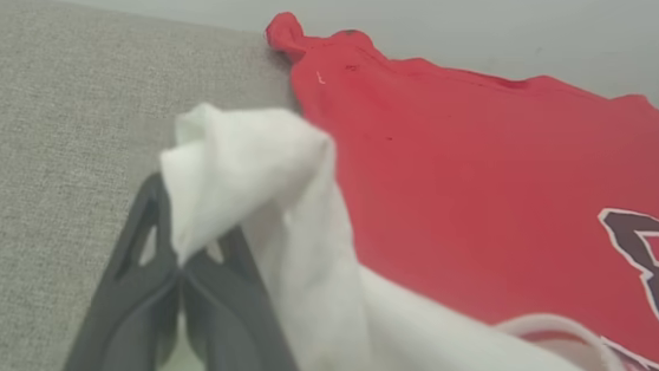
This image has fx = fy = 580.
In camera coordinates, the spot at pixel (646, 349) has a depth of 9 inches.
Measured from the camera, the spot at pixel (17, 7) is 13 inches away.
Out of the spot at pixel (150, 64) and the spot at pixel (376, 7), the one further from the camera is the spot at pixel (376, 7).
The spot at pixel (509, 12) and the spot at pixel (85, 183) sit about 19 inches from each other.
